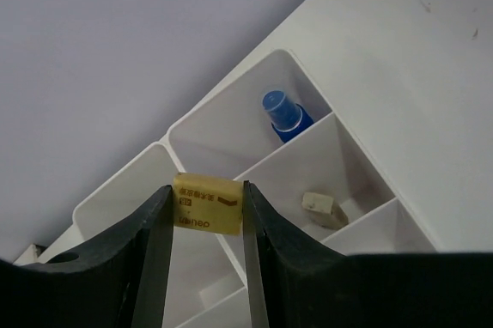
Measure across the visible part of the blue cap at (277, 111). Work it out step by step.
Physical span ~ 1.6 cm
Edges: (269, 116), (293, 103)
Apparent span = sqrt((293 - 269)**2 + (116 - 103)**2) = 27 px
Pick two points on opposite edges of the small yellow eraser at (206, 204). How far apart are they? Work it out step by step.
Physical span ~ 2.3 cm
Edges: (203, 230), (211, 176)
Apparent span = sqrt((211 - 203)**2 + (230 - 176)**2) = 55 px
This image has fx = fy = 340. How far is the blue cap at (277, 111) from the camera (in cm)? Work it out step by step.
Depth = focal length * physical span / apparent span = 340 * 1.6 / 27 = 20.1 cm
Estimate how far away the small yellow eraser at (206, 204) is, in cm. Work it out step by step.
Depth = focal length * physical span / apparent span = 340 * 2.3 / 55 = 14.2 cm
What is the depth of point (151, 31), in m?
0.372
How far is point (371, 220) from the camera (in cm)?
17.2
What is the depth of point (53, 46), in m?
0.345
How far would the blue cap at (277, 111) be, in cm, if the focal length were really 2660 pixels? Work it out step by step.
Depth = focal length * physical span / apparent span = 2660 * 1.6 / 27 = 157.6 cm
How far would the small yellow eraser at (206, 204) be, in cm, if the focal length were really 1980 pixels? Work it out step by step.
Depth = focal length * physical span / apparent span = 1980 * 2.3 / 55 = 82.8 cm
